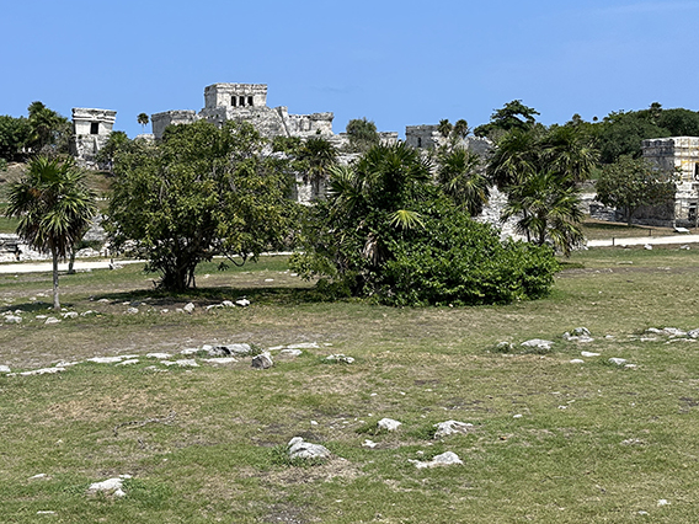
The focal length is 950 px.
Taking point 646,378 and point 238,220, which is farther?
point 238,220

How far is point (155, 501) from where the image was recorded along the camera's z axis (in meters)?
7.38

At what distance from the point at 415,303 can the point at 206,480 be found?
592 inches

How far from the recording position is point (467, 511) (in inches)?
283

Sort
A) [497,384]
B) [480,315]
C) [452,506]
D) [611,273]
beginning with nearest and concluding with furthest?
1. [452,506]
2. [497,384]
3. [480,315]
4. [611,273]

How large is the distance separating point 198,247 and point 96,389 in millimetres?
14094

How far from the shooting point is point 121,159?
29.7m

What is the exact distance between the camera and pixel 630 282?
91.1 ft

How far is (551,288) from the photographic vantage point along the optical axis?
25811mm

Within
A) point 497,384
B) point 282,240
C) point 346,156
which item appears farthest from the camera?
point 346,156

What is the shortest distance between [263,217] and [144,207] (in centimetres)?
321

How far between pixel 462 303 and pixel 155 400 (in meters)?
12.7

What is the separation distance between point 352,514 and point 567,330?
1178 centimetres

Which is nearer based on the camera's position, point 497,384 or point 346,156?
point 497,384

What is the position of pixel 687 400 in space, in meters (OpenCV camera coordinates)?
(3.71, 1.53, 11.02)

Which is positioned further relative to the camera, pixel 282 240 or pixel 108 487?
pixel 282 240

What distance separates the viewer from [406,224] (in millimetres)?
24262

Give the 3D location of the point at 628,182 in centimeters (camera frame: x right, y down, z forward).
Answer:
(1829, -526, 6532)

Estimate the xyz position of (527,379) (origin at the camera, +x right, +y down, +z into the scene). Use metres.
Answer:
(2.28, 1.52, 12.64)

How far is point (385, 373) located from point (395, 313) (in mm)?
8544

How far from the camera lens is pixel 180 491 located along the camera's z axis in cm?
769

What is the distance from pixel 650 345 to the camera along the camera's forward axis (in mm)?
15426

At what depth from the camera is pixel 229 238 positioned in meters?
24.2
